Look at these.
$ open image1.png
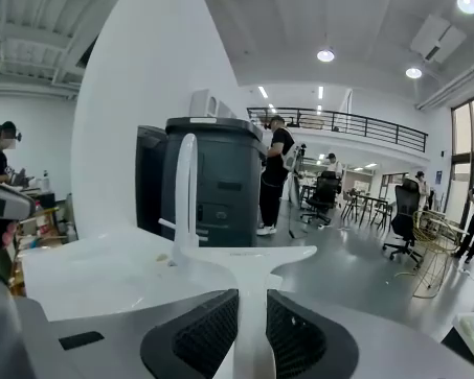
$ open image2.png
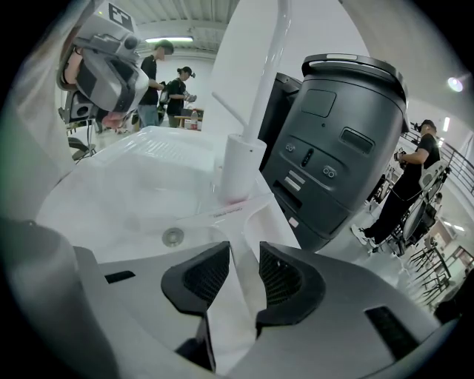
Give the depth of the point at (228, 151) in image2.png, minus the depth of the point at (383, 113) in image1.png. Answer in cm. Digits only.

-373.4

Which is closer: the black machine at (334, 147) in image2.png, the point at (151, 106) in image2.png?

black machine at (334, 147) in image2.png

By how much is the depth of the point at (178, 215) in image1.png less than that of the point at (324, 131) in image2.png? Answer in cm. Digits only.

18.3

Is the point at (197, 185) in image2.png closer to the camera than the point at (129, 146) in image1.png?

yes

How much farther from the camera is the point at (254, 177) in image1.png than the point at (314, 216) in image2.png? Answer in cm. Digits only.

38.6

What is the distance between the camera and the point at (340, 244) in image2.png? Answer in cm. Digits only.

80.0

